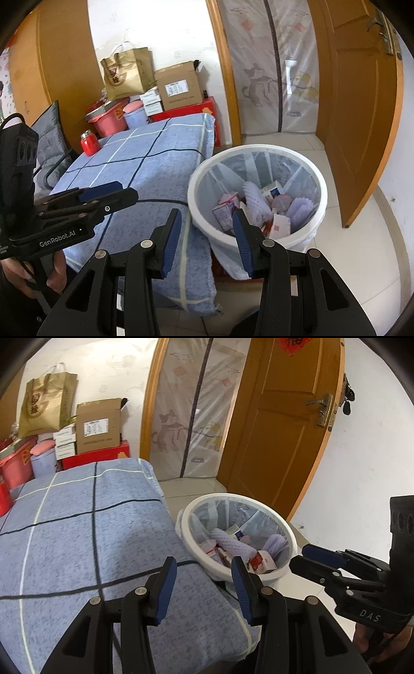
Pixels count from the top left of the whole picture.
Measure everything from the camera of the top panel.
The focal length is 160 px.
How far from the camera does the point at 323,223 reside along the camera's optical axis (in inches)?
25.27

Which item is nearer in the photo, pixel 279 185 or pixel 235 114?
pixel 279 185

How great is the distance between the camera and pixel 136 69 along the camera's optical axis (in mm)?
719

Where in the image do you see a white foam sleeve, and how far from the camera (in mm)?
[255, 197], 288 mm

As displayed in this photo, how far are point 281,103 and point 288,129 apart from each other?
27.8cm

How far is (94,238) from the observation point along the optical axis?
221mm

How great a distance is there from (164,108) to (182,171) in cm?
73.5

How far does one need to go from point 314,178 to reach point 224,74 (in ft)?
2.979

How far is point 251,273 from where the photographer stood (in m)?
0.064

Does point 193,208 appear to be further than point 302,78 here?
No

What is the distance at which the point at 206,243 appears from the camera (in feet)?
0.786

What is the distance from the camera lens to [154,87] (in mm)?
838

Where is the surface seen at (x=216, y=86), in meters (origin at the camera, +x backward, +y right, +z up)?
(-0.945, 0.073, 0.582)

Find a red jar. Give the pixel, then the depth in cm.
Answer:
[89, 142], 53.7 cm

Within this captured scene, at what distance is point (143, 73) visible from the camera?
78.3cm

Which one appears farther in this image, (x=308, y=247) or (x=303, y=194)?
(x=308, y=247)

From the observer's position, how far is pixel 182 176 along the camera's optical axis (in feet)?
1.028

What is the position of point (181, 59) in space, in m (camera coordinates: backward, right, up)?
(-0.846, -0.162, 0.754)

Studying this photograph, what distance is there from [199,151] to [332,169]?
1.039 metres
